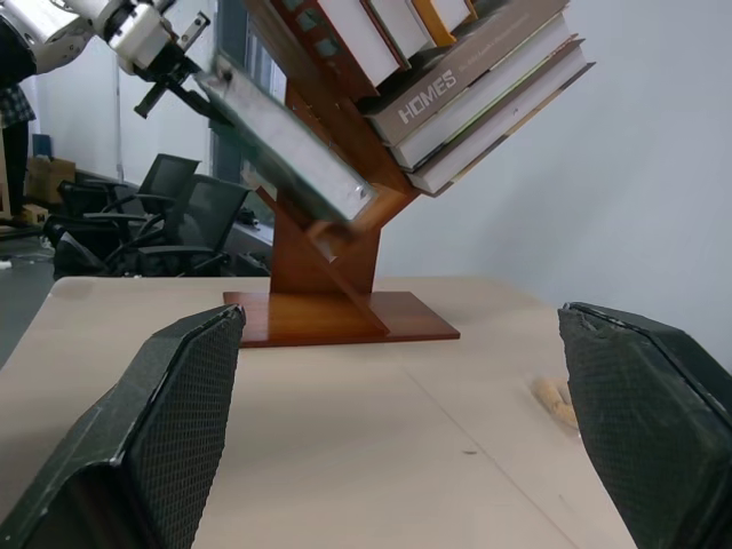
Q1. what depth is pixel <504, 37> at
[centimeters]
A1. About 44.9 cm.

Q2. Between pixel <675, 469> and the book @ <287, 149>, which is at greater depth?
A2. The book @ <287, 149> is the farther one.

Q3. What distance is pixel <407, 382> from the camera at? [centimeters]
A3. I'd say 46.3 cm.

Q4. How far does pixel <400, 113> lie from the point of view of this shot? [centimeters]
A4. Around 45.1 cm.

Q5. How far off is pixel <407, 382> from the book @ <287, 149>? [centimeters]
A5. Somewhere around 26.0 cm.

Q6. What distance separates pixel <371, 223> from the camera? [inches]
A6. Close to 20.3 in.

